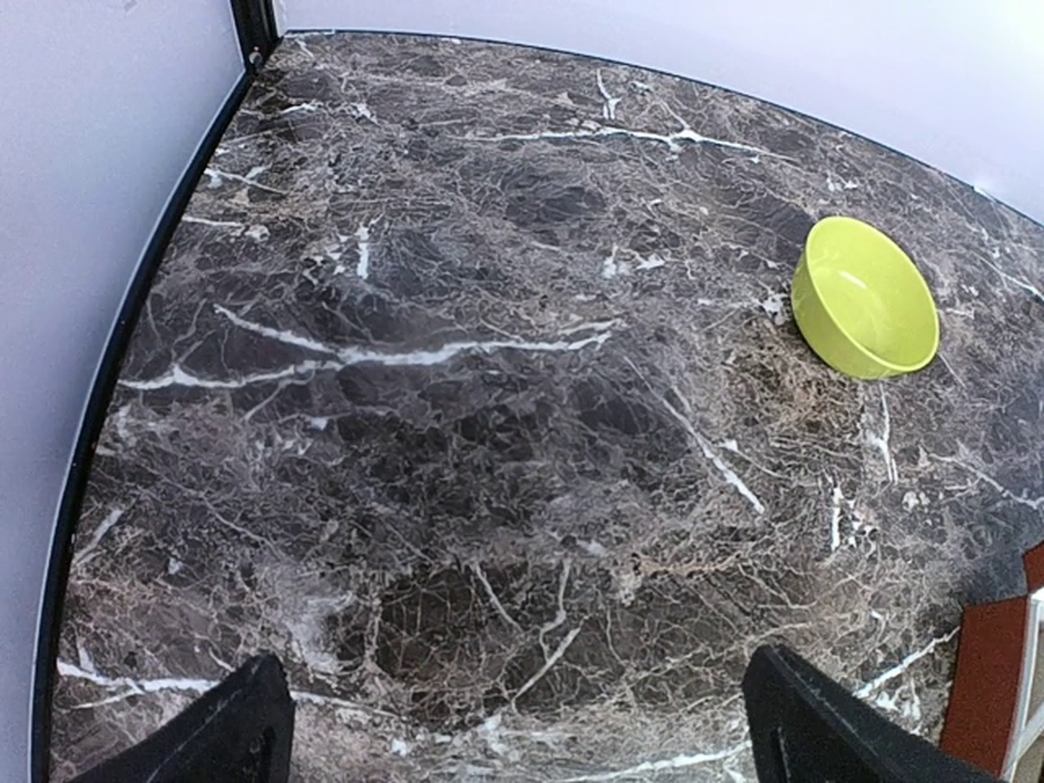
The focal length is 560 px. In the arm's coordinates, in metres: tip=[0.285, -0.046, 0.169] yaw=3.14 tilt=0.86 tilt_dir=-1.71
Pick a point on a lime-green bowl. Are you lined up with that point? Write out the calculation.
Lime-green bowl: pixel (865, 309)
Going straight down, the gripper lands at: (466, 657)
Offset right in the image ≈ 0.272 m
Offset up in the image ≈ 0.202 m
Image right, in the arm's axes = (cos(yaw), sin(yaw)) = (cos(3.14), sin(3.14)) = (-1.000, 0.002)
Image up, in the arm's axes = (-sin(yaw), cos(yaw)) = (-0.002, -1.000)
Move = offset right × image right + offset up × image up = 0.272 × (-1.000, 0.002) + 0.202 × (-0.002, -1.000) = (-0.272, -0.201) m
New position = tip + move = (0.285, -0.046) + (-0.272, -0.201) = (0.013, -0.247) m
Distance to move = √((-0.272)² + (-0.201)²) = 0.338 m
Lined up (within 0.02 m)? 0.338 ≥ 0.02, so no
